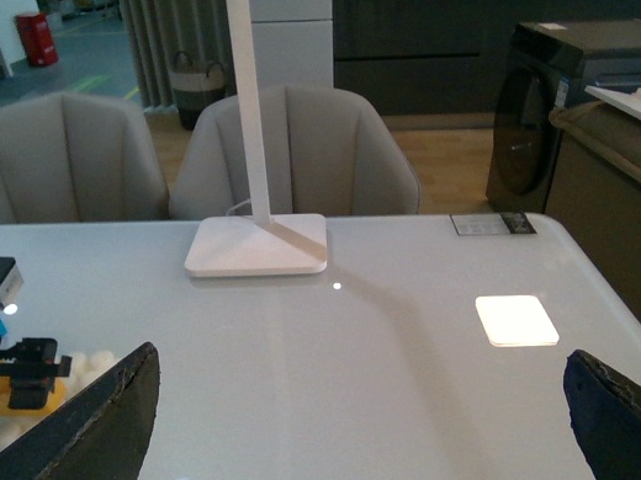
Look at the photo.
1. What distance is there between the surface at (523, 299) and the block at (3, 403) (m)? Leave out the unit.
0.635
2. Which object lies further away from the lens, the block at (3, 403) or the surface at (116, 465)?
block at (3, 403)
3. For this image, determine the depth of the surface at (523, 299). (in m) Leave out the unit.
0.693
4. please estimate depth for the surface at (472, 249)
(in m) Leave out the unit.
0.810
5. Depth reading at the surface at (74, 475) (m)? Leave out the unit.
0.070
